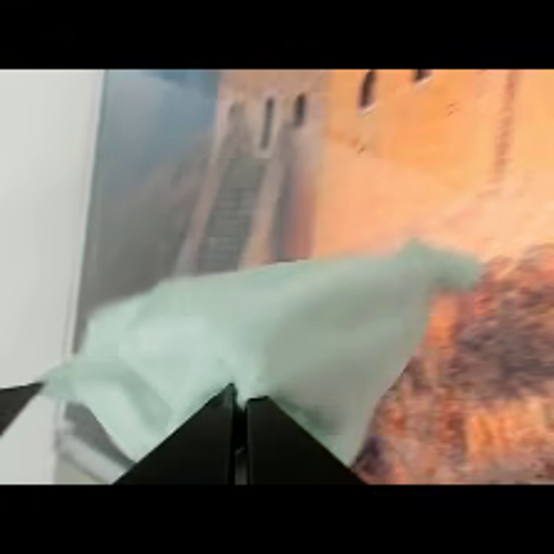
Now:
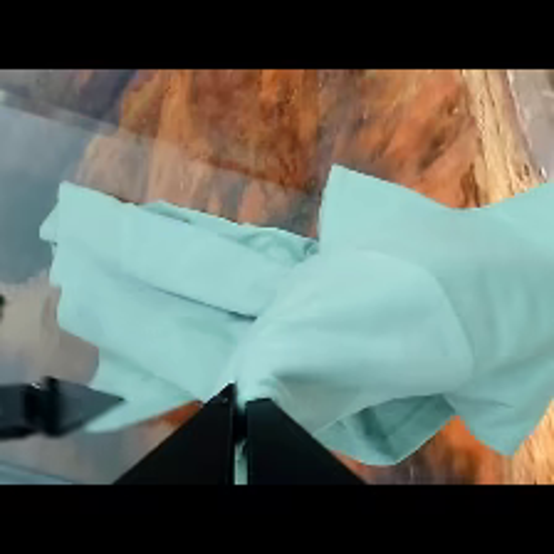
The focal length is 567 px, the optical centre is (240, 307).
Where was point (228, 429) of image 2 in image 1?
on the gripper
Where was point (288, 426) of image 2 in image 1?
on the gripper
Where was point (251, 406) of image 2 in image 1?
on the gripper
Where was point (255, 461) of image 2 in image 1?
on the gripper
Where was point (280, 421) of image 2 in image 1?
on the gripper
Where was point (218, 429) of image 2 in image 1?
on the gripper
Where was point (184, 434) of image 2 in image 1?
on the gripper
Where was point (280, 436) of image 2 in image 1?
on the gripper
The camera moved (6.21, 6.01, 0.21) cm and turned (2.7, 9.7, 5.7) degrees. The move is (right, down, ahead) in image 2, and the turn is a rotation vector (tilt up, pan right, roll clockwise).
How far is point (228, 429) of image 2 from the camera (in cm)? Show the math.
Same point in image 1: it moves with the camera, so can't triangulate
Estimated depth ≈ 15.8 cm
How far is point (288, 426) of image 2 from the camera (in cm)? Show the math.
Same point in image 1: it moves with the camera, so can't triangulate
Estimated depth ≈ 15.6 cm
